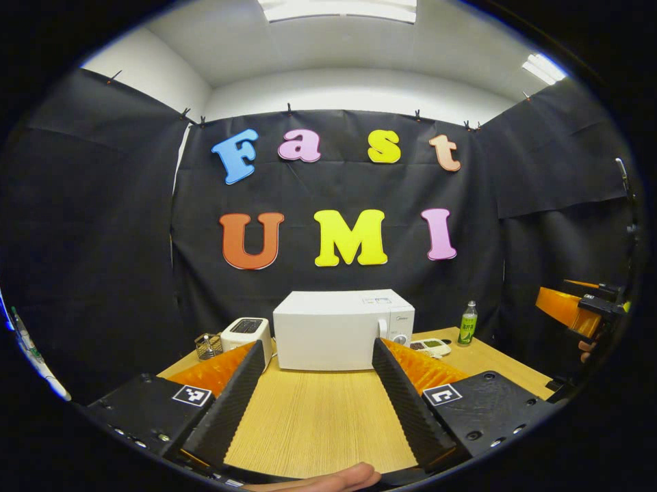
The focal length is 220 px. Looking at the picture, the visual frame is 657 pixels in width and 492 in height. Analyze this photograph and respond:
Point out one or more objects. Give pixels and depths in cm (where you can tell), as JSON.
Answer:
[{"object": "bottle", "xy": [467, 323], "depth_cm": 61.3}, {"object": "worktop", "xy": [311, 417]}, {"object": "microwave", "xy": [336, 330], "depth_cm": 54.6}]

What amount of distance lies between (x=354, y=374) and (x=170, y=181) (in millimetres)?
1214

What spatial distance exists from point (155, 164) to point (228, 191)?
1.437 ft

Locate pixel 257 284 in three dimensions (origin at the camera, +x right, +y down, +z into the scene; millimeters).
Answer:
(-315, 195, 924)

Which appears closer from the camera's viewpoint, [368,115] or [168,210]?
[168,210]

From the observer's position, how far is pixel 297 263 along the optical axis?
95.6 cm

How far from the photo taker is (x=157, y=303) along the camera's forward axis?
71.4 centimetres

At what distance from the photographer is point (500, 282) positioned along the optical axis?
913 millimetres

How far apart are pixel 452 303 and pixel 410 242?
410mm

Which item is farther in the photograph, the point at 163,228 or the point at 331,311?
the point at 163,228

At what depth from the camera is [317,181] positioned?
1.000 m

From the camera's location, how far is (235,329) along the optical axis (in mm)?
570

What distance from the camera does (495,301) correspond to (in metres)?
0.909

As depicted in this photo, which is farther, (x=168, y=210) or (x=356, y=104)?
(x=356, y=104)

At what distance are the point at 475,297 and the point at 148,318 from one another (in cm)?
155.8

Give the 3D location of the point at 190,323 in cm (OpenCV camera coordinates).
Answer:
(-67.3, 43.0, 85.4)

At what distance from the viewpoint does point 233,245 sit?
92.9 centimetres

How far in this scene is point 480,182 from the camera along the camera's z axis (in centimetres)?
97.5
